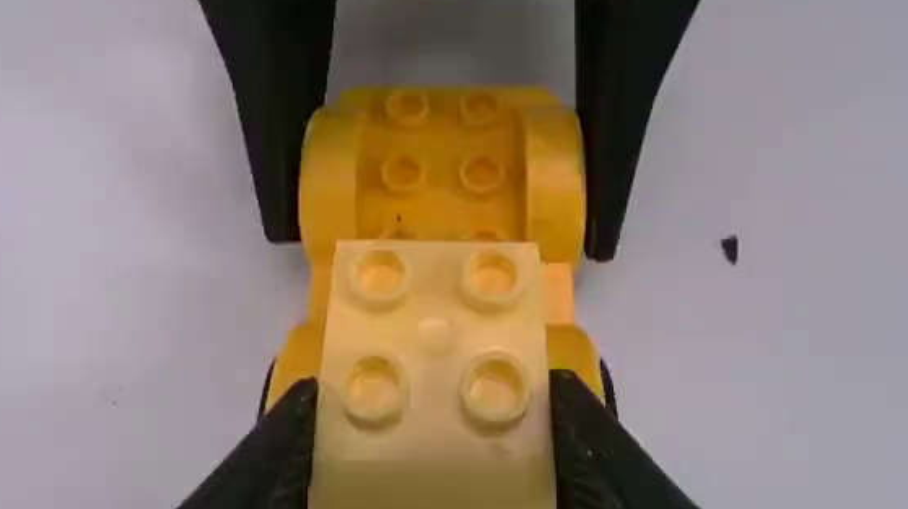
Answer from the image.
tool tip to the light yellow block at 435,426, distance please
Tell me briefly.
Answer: Measured at the fingertips, my distance to the light yellow block at 435,426 is 1.0 centimetres.
